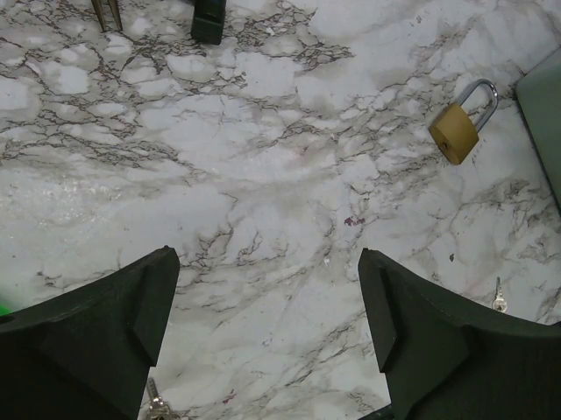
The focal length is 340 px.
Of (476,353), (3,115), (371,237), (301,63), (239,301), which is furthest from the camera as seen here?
(371,237)

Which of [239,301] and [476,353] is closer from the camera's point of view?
[476,353]

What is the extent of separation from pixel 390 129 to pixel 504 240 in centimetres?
22.6

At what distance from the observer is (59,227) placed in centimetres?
25.4

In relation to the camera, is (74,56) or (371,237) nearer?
(74,56)

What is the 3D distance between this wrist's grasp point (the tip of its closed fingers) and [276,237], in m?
0.172

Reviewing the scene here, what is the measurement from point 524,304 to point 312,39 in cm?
43.9

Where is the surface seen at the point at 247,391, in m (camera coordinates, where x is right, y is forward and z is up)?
(-0.033, 0.312, -0.162)

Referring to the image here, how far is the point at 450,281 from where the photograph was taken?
0.407 meters

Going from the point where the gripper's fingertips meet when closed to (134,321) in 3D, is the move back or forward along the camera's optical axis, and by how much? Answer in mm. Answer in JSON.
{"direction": "back", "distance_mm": 42}

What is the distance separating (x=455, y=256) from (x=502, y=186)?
12.1cm

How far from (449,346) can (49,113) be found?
0.957 ft

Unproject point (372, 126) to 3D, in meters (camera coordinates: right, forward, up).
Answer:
(0.094, 0.361, 0.093)

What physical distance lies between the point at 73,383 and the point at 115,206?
0.699 ft

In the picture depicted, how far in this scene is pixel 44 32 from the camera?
24.8 centimetres

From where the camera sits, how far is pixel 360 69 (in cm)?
35.4

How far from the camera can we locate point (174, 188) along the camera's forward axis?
285mm

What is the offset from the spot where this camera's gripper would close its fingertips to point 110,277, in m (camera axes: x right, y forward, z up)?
(-0.049, -0.039, -0.002)

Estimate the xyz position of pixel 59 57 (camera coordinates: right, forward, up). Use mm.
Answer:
(-166, 252, 117)

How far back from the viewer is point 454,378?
0.230 ft

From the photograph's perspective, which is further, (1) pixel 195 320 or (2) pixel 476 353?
(1) pixel 195 320

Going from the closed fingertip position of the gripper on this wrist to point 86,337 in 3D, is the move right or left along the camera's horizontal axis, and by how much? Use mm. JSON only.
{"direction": "left", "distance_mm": 41}

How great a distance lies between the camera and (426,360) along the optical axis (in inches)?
3.29

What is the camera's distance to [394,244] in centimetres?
37.4

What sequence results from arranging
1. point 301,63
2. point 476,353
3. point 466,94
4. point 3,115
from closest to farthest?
point 476,353 < point 3,115 < point 301,63 < point 466,94

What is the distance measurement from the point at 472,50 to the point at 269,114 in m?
0.287

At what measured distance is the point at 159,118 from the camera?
279 millimetres
